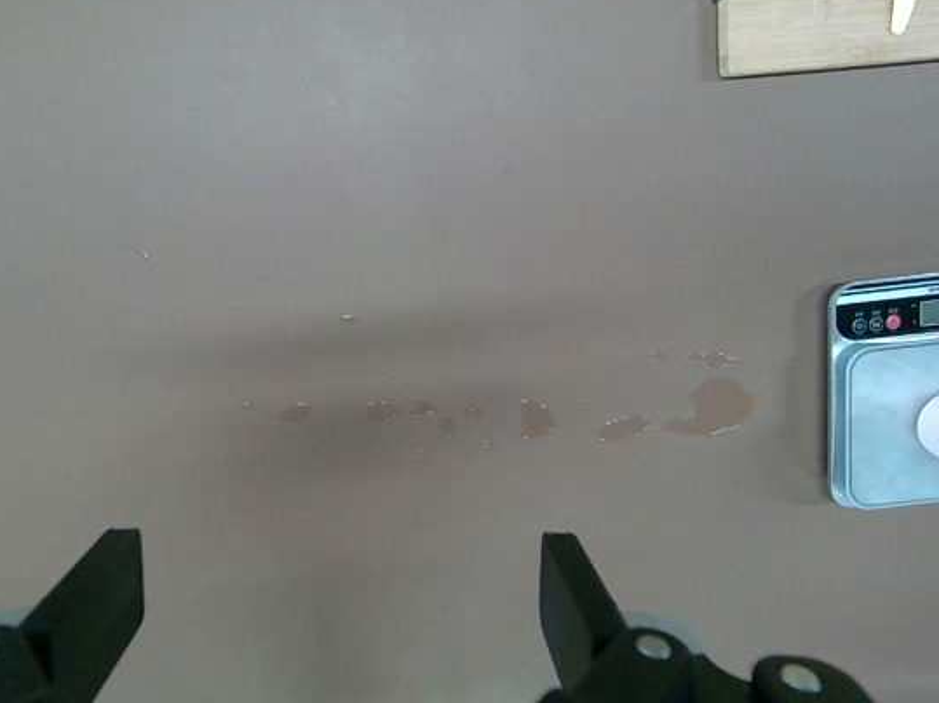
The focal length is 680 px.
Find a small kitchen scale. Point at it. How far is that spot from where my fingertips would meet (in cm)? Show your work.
Where the fingertips would meet: pixel (344, 547), depth ≈ 16.4 cm
Small kitchen scale: pixel (882, 324), depth ≈ 56.1 cm
Forward = object depth - fingertip depth = 56.1 - 16.4 = 39.7 cm
Right of the fingertips ≈ 42.6 cm
Down from the fingertips ≈ -3.6 cm
Straight-line distance = √(forward² + right² + down²) = √(39.7² + 42.6² + (-3.6)²) = 58.3 cm
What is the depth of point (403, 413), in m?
0.589
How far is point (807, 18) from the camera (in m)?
0.526
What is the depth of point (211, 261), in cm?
56.3
